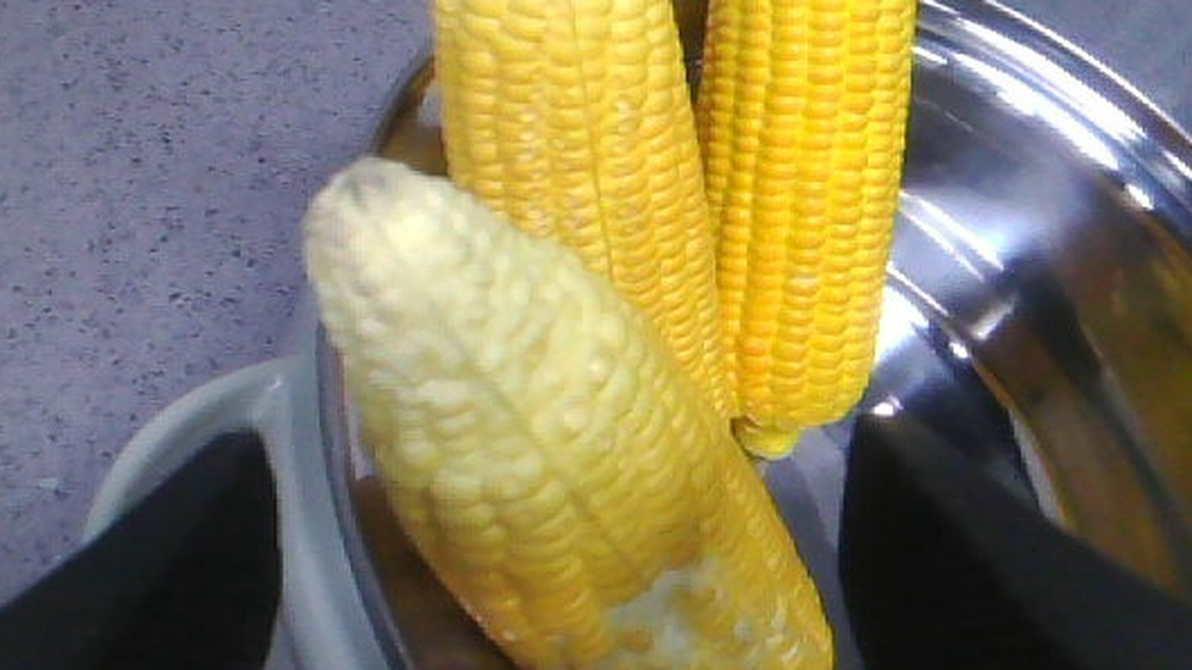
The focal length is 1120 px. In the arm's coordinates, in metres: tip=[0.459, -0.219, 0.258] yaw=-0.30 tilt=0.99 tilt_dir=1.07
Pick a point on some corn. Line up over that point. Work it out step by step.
Corn: at (561, 468)
Going straight down, the gripper lands at: (495, 564)
Error right in the picture ≈ 0.006 m
Error up in the picture ≈ 0.009 m
Picture right, in the arm's axes = (cos(yaw), sin(yaw)) = (cos(-0.30), sin(-0.30)) = (0.955, -0.296)
Picture up, in the arm's axes = (-sin(yaw), cos(yaw)) = (0.296, 0.955)
Move = error right × picture right + error up × picture up = 0.006 × (0.955, -0.296) + 0.009 × (0.296, 0.955) = (0.008, 0.007) m
New position = tip + move = (0.459, -0.219) + (0.008, 0.007) = (0.467, -0.212) m
Distance to move = √(0.008² + 0.007²) = 0.011 m
Lined up to begin with (within 0.02 m)? 0.011 < 0.02, so yes
